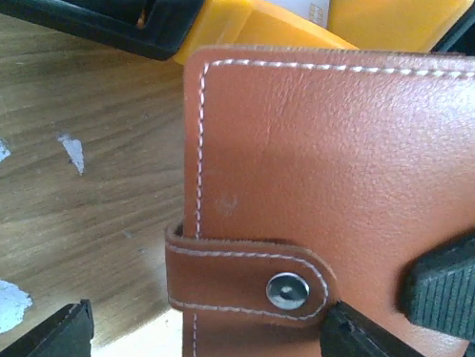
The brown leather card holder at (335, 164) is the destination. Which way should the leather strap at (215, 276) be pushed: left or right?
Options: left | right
right
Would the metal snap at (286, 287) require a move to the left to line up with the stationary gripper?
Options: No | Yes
Yes
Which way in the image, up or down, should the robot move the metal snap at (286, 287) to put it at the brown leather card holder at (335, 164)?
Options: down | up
up
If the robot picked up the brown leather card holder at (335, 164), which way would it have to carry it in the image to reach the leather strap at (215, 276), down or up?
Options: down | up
down
